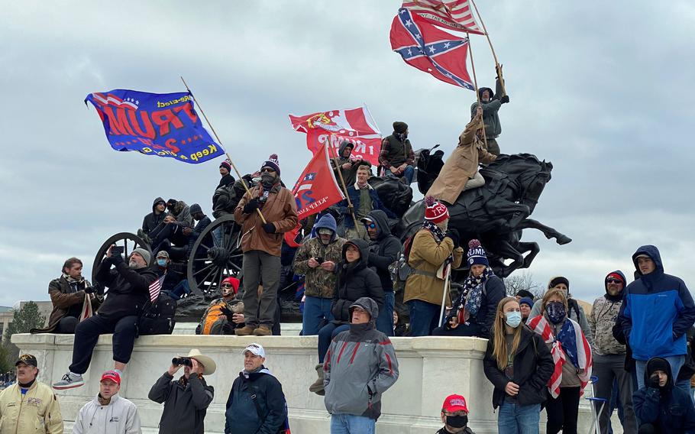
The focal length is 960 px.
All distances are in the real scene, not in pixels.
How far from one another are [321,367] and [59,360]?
4.56 m

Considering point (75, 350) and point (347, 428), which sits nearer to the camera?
point (347, 428)

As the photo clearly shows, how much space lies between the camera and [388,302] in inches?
424

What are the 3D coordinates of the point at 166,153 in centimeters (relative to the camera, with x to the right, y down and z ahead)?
(-254, -90, 1342)

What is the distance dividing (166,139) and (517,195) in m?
5.44

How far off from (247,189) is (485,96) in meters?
5.13

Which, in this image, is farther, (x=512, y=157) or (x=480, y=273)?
(x=512, y=157)

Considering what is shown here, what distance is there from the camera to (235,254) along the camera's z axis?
16.0 meters

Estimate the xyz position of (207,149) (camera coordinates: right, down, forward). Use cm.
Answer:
(-194, -93, 1321)

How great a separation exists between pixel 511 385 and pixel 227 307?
4.47 metres

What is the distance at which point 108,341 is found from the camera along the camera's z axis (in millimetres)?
11664

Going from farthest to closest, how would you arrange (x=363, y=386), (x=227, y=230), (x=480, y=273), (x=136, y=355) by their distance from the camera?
1. (x=227, y=230)
2. (x=136, y=355)
3. (x=480, y=273)
4. (x=363, y=386)

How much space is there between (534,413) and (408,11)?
863 centimetres

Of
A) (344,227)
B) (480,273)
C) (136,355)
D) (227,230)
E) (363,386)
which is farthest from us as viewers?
(227,230)

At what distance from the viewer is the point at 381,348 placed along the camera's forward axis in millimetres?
8062

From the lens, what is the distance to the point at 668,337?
8789 millimetres

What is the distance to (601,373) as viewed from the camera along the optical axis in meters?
10.1

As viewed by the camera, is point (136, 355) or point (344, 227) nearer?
point (136, 355)

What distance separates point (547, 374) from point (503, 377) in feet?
1.23

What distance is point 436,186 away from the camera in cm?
1423

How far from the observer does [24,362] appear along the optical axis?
8.89 metres

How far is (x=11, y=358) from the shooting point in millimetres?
65062

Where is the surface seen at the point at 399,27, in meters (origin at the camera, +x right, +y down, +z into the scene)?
(0.84, -3.08, 15.50)
